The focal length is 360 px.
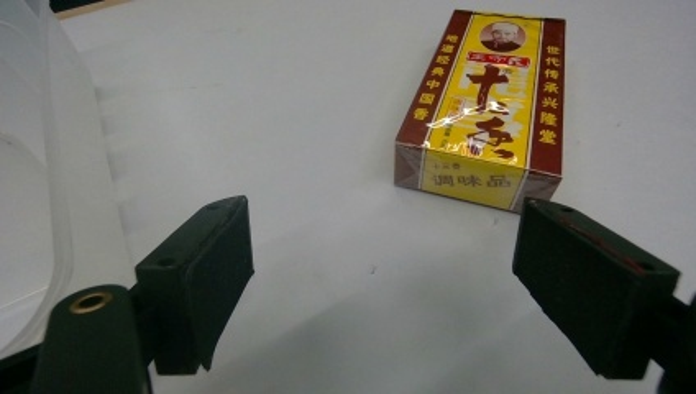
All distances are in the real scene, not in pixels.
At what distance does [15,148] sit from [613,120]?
289 mm

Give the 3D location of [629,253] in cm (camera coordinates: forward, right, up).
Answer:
(6.6, 5.3, -1.1)

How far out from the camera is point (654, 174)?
0.146 metres

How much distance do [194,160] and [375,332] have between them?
4.65 inches

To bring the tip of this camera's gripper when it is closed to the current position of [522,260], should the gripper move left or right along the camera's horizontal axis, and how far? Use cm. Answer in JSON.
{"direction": "right", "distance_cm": 3.6}

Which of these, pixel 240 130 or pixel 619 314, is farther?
pixel 240 130

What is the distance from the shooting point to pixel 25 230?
5.73 inches

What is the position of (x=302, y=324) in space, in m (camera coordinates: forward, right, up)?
(0.117, -0.015, -0.042)

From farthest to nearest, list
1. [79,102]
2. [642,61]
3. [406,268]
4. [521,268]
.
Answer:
[642,61], [79,102], [406,268], [521,268]

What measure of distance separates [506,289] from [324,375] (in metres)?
0.066

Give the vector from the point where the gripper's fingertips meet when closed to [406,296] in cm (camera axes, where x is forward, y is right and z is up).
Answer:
(0.7, 1.0, -2.6)

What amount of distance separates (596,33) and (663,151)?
0.351ft

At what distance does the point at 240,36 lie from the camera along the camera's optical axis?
0.251 meters

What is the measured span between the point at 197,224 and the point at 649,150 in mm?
184

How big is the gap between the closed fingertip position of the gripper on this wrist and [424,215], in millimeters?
34

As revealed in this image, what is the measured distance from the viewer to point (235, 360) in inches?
4.37

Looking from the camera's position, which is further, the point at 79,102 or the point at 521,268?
the point at 79,102

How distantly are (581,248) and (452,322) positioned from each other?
0.053 meters

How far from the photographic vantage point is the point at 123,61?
0.240 meters

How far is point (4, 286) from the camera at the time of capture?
0.130 meters

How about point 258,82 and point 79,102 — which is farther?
point 258,82

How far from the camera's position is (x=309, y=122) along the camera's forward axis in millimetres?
184

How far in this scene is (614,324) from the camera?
0.213 feet

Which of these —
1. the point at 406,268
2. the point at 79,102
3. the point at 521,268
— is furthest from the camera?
the point at 79,102

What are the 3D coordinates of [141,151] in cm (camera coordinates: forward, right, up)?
(17.8, -10.4, 2.3)

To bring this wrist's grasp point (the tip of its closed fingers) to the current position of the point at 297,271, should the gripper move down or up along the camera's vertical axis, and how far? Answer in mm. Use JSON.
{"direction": "down", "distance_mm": 20}

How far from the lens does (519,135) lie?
13.1 centimetres
